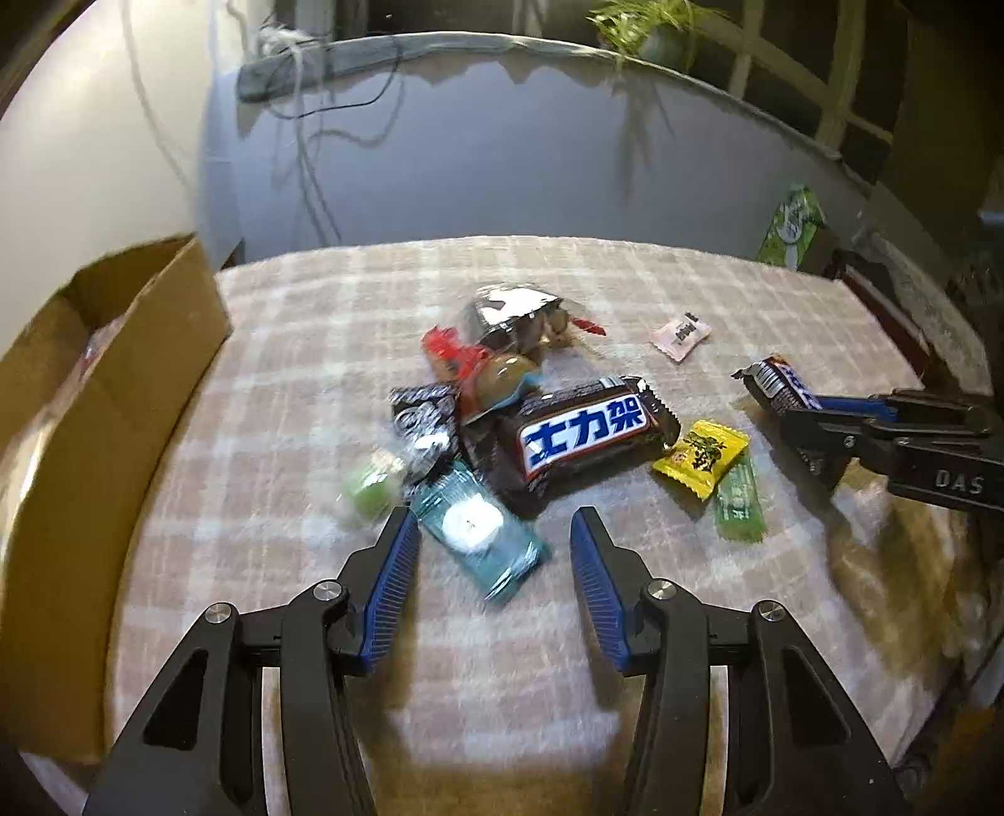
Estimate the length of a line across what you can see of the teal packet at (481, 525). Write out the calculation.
Actual size ≈ 2.4 cm
Opposite edges: (453, 555), (502, 504)
Apparent size = √((502 − 453)² + (555 − 504)²) = 71 px
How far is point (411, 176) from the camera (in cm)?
53.8
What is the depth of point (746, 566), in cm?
12.0
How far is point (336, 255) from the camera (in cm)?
23.3
